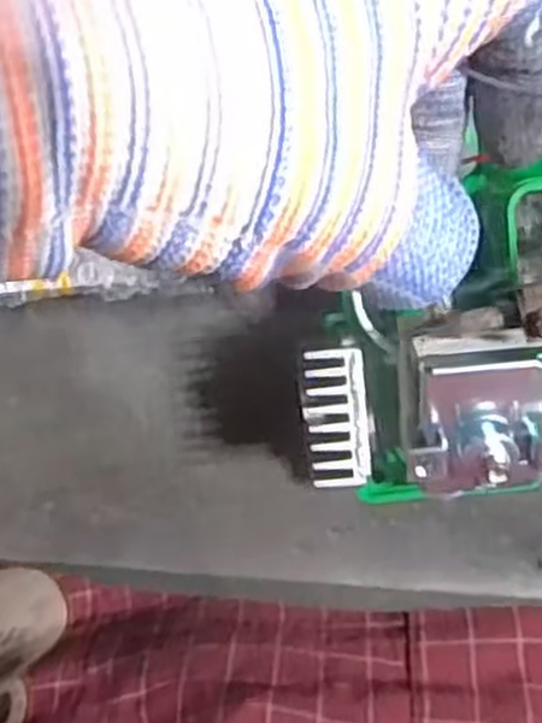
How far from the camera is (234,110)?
111mm

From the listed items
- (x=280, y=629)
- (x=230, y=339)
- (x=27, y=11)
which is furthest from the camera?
(x=280, y=629)

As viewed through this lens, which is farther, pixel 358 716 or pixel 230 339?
pixel 358 716

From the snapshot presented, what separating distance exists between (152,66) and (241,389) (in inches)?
6.26

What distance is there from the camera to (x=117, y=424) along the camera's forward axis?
0.838ft

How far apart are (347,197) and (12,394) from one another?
0.500 feet

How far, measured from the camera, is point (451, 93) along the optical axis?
186 millimetres

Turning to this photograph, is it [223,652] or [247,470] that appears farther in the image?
[223,652]

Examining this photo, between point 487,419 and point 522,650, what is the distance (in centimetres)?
15.1

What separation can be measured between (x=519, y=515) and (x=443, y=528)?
0.021 m

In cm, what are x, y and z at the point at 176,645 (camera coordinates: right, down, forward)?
(-3.4, 9.8, 35.2)

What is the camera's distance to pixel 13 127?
0.320 feet

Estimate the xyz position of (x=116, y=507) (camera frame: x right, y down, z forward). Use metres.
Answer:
(-0.042, 0.038, 0.259)

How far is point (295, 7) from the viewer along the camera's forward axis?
11.5 cm

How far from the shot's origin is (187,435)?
25.7 cm

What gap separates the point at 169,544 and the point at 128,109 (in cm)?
17.6

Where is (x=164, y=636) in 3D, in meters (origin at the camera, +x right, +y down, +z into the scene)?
(-0.039, 0.097, 0.359)

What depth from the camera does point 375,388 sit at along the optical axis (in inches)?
8.85

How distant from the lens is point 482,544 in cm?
26.8

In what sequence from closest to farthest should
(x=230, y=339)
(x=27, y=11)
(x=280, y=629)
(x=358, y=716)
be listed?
(x=27, y=11), (x=230, y=339), (x=358, y=716), (x=280, y=629)

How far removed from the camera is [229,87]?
0.109 metres

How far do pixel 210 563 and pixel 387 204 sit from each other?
15.4 centimetres
